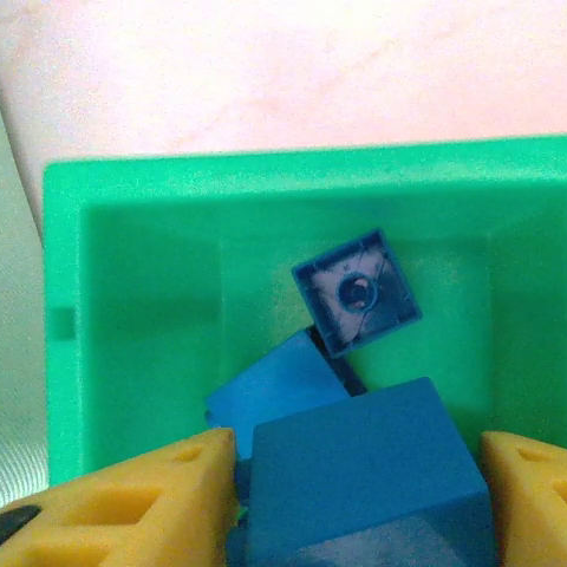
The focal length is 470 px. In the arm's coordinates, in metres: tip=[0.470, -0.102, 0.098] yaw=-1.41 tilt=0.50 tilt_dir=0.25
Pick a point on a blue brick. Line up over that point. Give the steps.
Blue brick: pixel (365, 502)
Going straight down, the gripper lands at: (361, 455)
Error right in the image ≈ 0.002 m
Error up in the image ≈ 0.000 m
Image right, in the arm's axes = (cos(yaw), sin(yaw)) = (cos(-1.41), sin(-1.41)) = (0.160, -0.987)
Image up, in the arm's axes = (-sin(yaw), cos(yaw)) = (0.987, 0.160)
Move = error right × image right + error up × image up = 0.002 × (0.160, -0.987) + 0.000 × (0.987, 0.160) = (0.000, -0.002) m
Target = tip + move = (0.470, -0.102) + (0.000, -0.002) = (0.470, -0.104) m
Length of the move = √(0.000² + (-0.002)²) = 0.002 m
Lined up before the move (within 0.02 m)? 0.002 < 0.02, so yes
